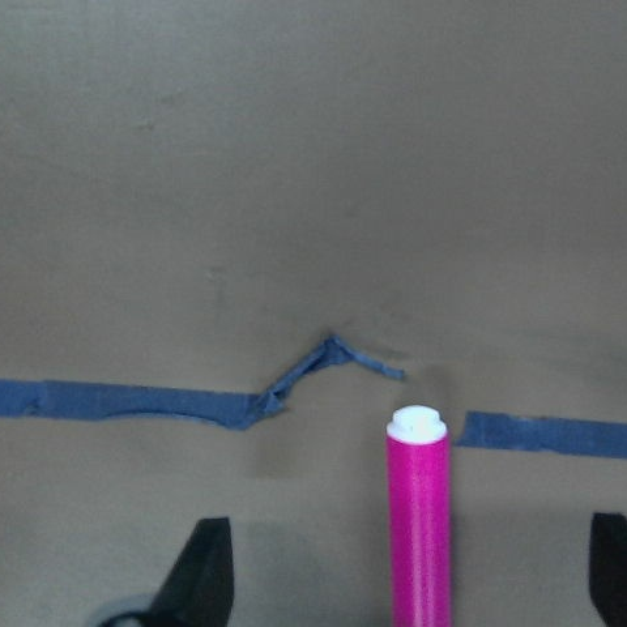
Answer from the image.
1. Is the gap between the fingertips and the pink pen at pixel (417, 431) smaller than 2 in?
Yes
